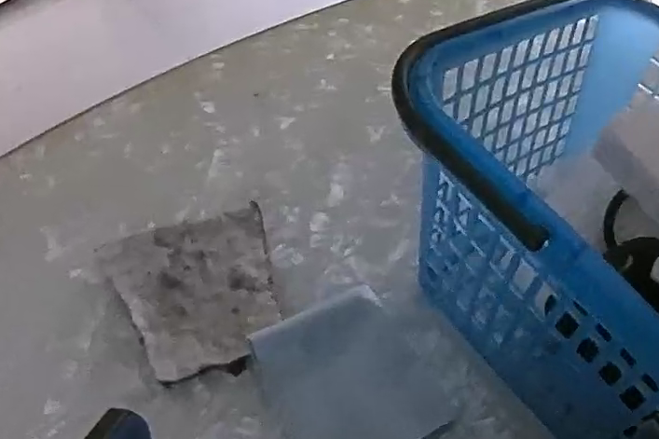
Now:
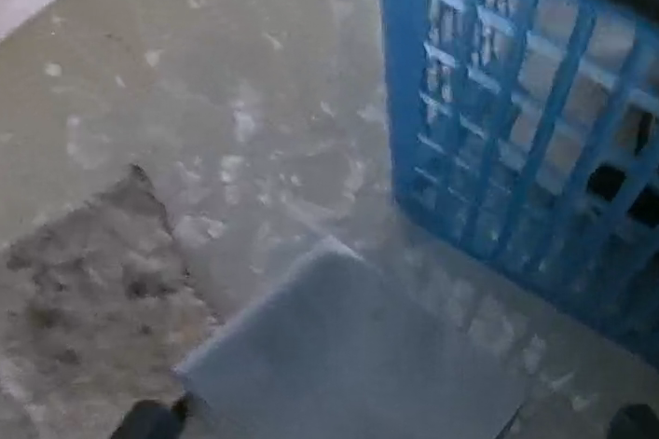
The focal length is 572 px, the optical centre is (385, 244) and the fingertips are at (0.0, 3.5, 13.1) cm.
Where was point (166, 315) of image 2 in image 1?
[250, 304]
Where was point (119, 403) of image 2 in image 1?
[206, 347]
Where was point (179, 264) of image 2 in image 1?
[267, 275]
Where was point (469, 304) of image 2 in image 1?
[444, 353]
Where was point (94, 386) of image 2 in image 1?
[193, 333]
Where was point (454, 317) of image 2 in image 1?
[429, 357]
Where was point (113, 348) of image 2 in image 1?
[211, 314]
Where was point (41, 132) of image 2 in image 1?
[192, 152]
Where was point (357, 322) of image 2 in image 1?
[364, 341]
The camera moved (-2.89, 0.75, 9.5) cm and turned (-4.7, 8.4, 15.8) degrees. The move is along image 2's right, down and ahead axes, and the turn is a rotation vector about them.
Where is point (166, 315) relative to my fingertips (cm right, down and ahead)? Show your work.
Same point in image 1: (250, 304)
Lens distortion: too large to triangulate
Depth by eye ≈ 16.3 cm
Right of the camera ≈ -6.6 cm
Down from the camera ≈ 2.2 cm
From the fingertips = (right, down, depth) - fingertips = (-6.6, 2.2, 16.3) - (0.0, 3.5, 13.1) = (-6.6, -1.3, 3.2) cm
Between the fingers? no
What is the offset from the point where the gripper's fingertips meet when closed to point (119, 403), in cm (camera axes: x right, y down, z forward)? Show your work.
Same point in image 1: (206, 347)
Lens distortion: too large to triangulate
Depth by eye ≈ 14.7 cm
Right of the camera ≈ -7.6 cm
Down from the camera ≈ 4.6 cm
From the fingertips = (right, down, depth) - fingertips = (-7.6, 4.6, 14.7) - (0.0, 3.5, 13.1) = (-7.6, 1.1, 1.6) cm
Between the fingers? no
